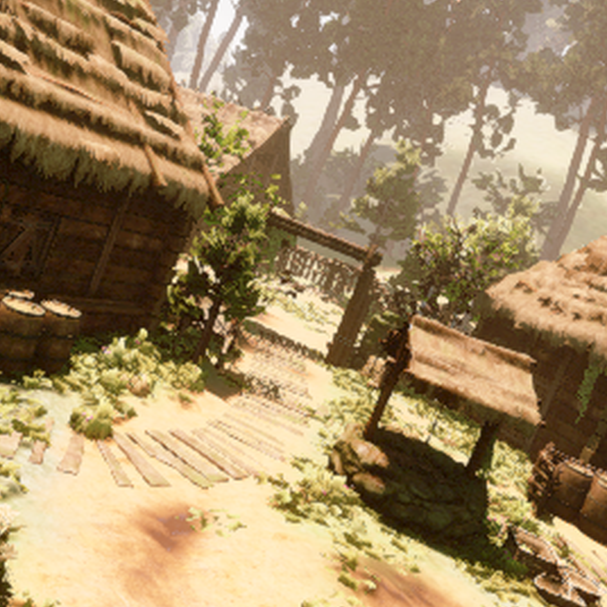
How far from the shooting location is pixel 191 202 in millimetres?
15183

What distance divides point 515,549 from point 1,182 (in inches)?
385

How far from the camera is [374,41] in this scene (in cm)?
5963

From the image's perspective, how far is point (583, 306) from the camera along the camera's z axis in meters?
19.3

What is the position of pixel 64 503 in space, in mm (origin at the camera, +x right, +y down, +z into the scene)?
(-2663, 2201, 7973)

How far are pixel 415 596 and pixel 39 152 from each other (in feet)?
27.8

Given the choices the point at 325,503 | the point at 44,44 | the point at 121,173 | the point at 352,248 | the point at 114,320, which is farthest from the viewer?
the point at 352,248

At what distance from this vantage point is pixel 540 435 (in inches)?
775

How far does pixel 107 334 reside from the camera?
14.8 meters

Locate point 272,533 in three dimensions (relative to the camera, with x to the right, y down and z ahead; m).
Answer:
(-0.40, 2.78, 8.94)

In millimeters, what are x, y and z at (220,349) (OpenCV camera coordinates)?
(-2038, 1082, 17439)

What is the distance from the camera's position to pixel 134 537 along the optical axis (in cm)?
791

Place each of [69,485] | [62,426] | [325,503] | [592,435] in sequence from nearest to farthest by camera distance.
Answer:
[69,485] < [62,426] < [325,503] < [592,435]

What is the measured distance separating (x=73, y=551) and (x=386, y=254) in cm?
5842

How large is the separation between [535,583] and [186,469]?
206 inches

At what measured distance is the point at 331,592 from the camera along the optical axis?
26.7ft

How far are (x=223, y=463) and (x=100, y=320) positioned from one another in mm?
5398

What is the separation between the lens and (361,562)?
360 inches

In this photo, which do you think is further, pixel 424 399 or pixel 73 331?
pixel 424 399

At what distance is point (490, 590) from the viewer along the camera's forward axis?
10.2 metres

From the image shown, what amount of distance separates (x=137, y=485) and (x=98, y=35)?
9.32m

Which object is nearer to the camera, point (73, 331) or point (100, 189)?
point (73, 331)

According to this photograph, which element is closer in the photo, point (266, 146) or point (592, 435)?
point (592, 435)
